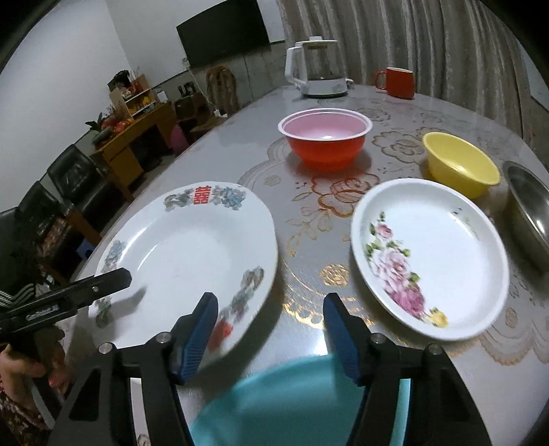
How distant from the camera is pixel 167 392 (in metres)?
0.046

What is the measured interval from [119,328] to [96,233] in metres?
2.363

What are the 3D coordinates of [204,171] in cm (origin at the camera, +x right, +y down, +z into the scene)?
(-10.4, -10.9, 31.5)

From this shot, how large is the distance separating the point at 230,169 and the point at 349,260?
0.714 ft

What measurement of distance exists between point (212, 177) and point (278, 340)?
244 mm

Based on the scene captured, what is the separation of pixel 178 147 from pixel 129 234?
257.1cm

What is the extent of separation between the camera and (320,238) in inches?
7.32

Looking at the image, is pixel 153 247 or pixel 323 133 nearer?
pixel 153 247

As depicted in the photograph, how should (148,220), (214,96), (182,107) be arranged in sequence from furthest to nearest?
(182,107)
(214,96)
(148,220)

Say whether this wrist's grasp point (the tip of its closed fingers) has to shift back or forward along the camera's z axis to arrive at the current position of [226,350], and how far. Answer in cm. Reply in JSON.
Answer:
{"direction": "back", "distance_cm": 2.6}

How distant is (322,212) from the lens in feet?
0.673

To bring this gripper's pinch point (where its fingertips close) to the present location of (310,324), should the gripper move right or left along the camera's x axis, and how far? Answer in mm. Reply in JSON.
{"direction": "right", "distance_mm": 28}

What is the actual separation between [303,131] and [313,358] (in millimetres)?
280

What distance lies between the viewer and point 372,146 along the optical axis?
0.266 metres

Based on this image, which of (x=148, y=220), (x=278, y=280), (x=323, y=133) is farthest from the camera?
(x=323, y=133)

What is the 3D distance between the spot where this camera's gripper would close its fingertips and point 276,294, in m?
0.034

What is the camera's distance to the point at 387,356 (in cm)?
6.0

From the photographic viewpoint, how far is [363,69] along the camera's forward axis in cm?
110.4

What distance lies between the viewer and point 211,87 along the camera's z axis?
69.63 inches

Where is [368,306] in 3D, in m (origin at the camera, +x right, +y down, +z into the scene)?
(0.073, 0.050, 0.138)

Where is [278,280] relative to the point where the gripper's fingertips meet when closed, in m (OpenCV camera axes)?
(0.006, -0.003, 0.041)

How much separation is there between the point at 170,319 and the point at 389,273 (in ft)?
0.593

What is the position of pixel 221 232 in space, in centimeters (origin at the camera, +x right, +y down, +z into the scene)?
(-4.5, -0.7, 19.5)

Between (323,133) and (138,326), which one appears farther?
(323,133)

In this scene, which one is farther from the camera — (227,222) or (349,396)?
(227,222)

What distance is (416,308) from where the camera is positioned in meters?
0.121

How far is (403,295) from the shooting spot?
0.427ft
